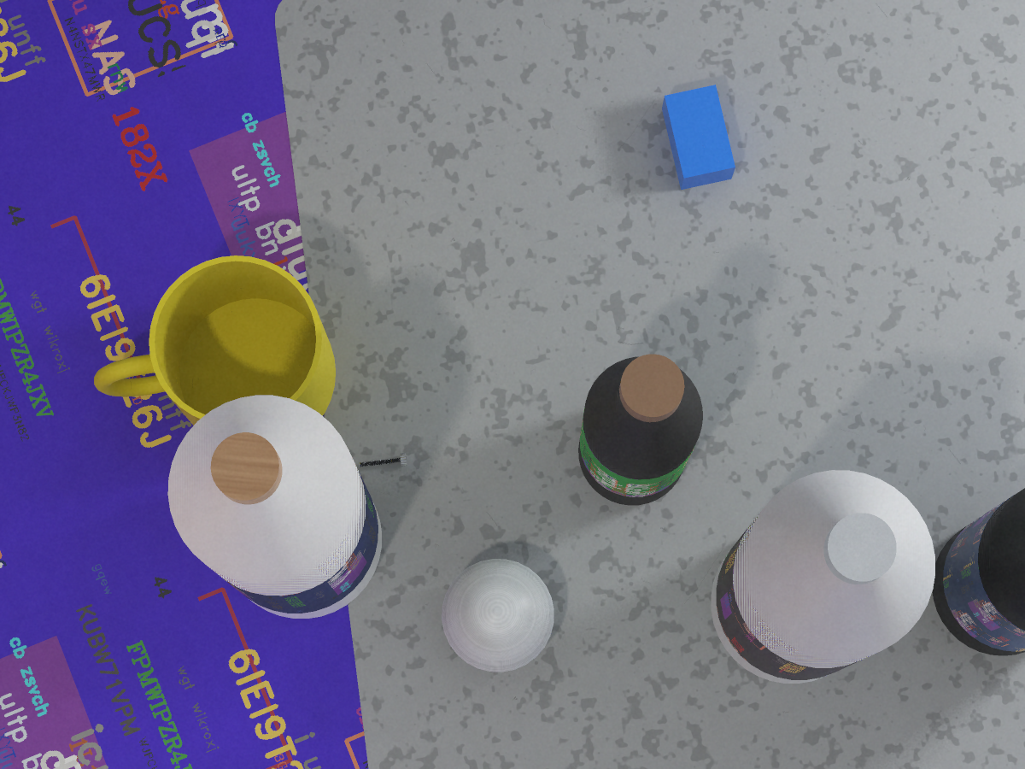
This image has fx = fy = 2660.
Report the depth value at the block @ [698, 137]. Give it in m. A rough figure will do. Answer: The camera is 1.5 meters from the block @ [698, 137].
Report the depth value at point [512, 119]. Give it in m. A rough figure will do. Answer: The camera is 1.5 meters from point [512, 119].
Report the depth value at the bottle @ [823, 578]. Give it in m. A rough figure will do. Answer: The camera is 1.2 meters from the bottle @ [823, 578].
